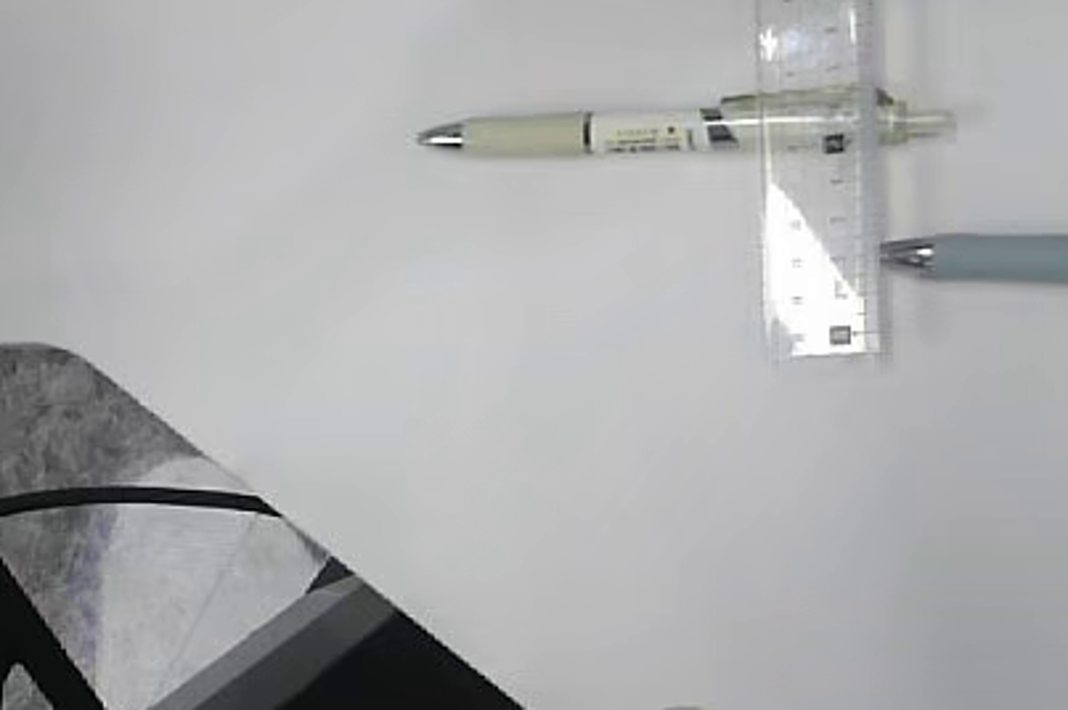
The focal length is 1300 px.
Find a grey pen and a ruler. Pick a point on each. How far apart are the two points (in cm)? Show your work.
Grey pen: pixel (950, 258), depth ≈ 33.4 cm
Ruler: pixel (820, 231), depth ≈ 34.6 cm
Difference in the image plane ≈ 3.1 cm
Depth difference = 34.6 − 33.4 = 1.2 cm
Total distance = √(difference in the image plane² + depth difference²) = √(3.1² + 1.2²) = 3.3 cm
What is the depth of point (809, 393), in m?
0.36
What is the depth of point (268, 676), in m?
0.82
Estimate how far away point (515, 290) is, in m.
0.39
